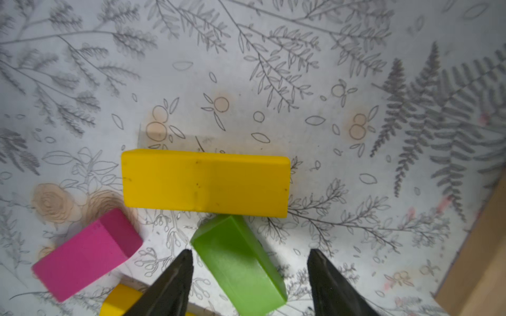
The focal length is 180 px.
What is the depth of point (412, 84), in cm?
9.6
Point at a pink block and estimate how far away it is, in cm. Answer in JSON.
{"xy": [109, 240], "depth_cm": 10.5}
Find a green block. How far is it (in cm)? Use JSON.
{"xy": [227, 246], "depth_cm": 10.0}
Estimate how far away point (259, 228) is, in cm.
11.4
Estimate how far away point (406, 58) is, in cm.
9.4
